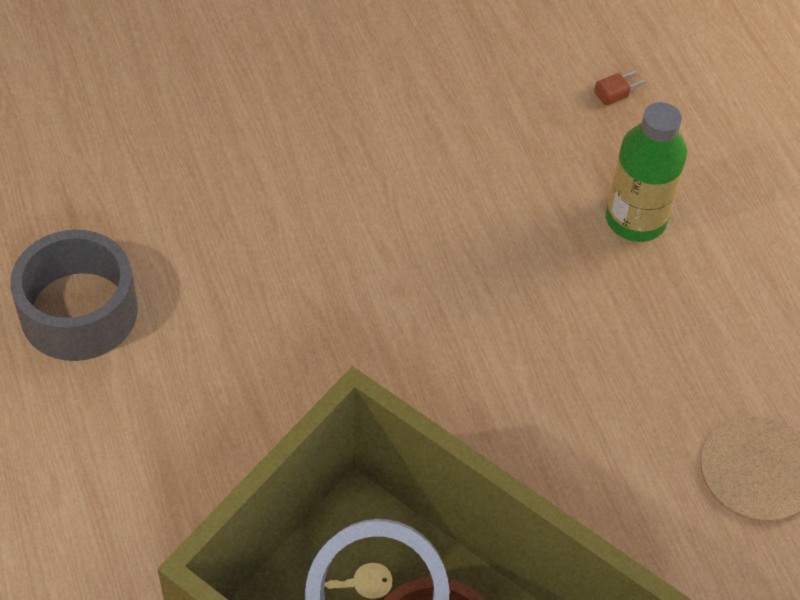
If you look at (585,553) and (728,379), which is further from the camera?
(728,379)

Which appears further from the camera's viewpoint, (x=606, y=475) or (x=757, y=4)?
(x=757, y=4)

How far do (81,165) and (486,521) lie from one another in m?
0.497

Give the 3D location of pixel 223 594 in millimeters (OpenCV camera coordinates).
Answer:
(-124, 208, 1117)

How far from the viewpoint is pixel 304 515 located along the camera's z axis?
1.169m

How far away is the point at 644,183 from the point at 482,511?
325mm

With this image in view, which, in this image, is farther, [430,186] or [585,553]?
[430,186]

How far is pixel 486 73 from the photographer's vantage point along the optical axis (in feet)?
4.723

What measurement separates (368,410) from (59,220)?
0.367 metres

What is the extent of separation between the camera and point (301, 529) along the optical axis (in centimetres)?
117.1

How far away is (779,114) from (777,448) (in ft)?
1.146

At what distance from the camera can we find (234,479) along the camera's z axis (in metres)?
1.195

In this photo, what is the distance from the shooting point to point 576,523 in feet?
3.449

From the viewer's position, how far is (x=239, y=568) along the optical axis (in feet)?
3.656

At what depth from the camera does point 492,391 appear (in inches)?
49.13

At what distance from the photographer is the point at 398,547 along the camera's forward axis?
3.823ft

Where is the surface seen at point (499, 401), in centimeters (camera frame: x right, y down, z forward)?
(7.8, 8.0, 124.3)
